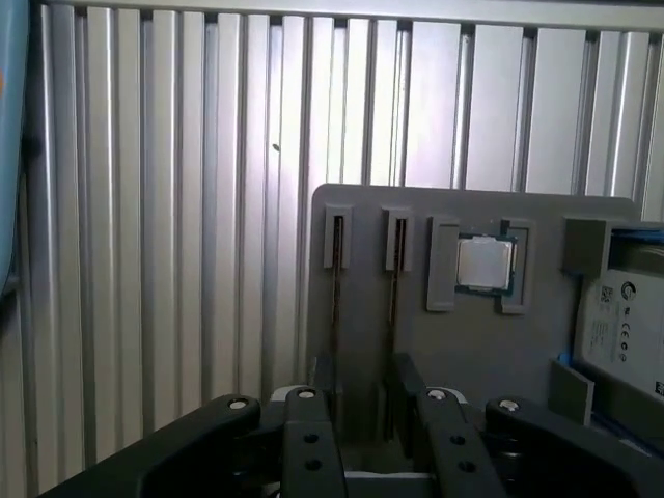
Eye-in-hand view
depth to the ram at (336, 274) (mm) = 254
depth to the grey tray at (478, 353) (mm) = 264
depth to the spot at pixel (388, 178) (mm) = 260
